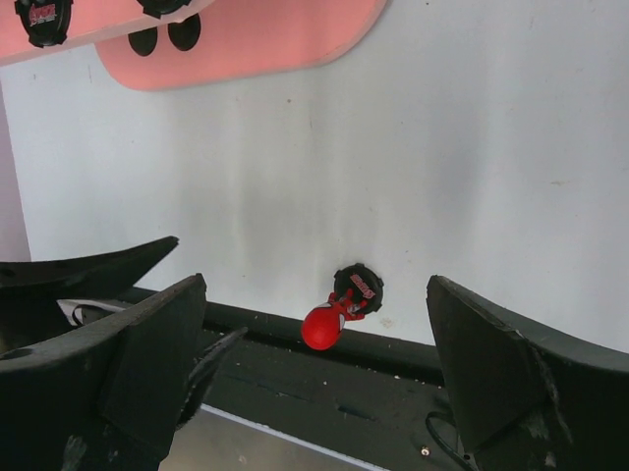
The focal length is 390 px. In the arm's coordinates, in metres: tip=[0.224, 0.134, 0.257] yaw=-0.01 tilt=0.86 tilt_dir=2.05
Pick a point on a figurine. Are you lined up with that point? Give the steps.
Figurine: at (342, 305)
Spot straight below the gripper: (442, 220)
Gap right in the picture ≈ -0.082 m
Gap up in the picture ≈ -0.082 m
Picture right, in the arm's axes = (cos(yaw), sin(yaw)) = (cos(-0.01), sin(-0.01)) = (1.000, -0.010)
Picture up, in the arm's axes = (-sin(yaw), cos(yaw)) = (0.010, 1.000)
Move = gap right × picture right + gap up × picture up = -0.082 × (1.000, -0.010) + (-0.082) × (0.010, 1.000) = (-0.083, -0.081) m
New position = tip + move = (0.224, 0.134) + (-0.083, -0.081) = (0.141, 0.053) m
Distance to move = √((-0.083)² + (-0.081)²) = 0.116 m
Lined up (within 0.02 m)? 0.116 ≥ 0.02, so no
